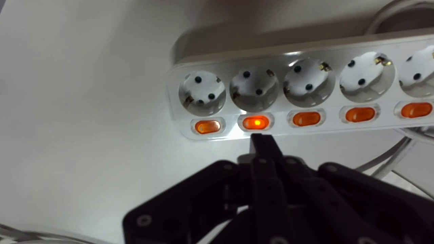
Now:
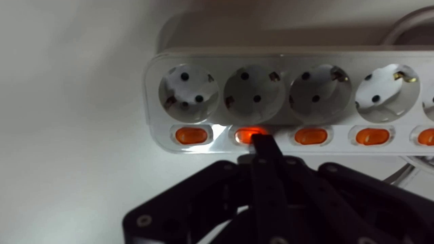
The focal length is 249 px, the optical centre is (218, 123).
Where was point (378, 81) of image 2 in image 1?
[361, 66]
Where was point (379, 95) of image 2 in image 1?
[364, 78]
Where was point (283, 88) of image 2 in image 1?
[278, 81]
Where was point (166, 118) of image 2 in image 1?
[186, 114]
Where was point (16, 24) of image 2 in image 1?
[66, 52]
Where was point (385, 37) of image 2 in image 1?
[368, 27]
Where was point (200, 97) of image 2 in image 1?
[212, 94]
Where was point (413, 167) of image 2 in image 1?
[409, 139]
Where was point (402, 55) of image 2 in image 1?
[376, 44]
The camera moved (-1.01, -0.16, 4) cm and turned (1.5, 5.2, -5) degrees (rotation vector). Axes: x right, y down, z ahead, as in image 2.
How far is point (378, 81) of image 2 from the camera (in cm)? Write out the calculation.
Same point in image 1: (361, 66)
Lens distortion: small
With the camera's turn undone = (361, 66) rotated by (-1.5, -5.2, 5) degrees = (336, 86)
Shift in x = 336 - 378 = -42 px
Pixels from centre = 336 - 218 = 118 px
Depth = (focal length × move right - pixels from centre × move ahead) / shift = (249 × (-1.01) - 118 × 4) / (-42) = (-251.49 - 472) / (-42) = -723.49 / (-42) = 17.2 cm
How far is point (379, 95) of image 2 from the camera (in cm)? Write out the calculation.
Same point in image 1: (364, 78)
Lens distortion: small
With the camera's turn undone = (364, 78) rotated by (-1.5, -5.2, 5) degrees = (338, 98)
Shift in x = 338 - 379 = -41 px
Pixels from centre = 338 - 218 = 120 px
Depth = (focal length × move right - pixels from centre × move ahead) / shift = (249 × (-1.01) - 120 × 4) / (-41) = (-251.49 - 480) / (-41) = -731.49 / (-41) = 17.8 cm
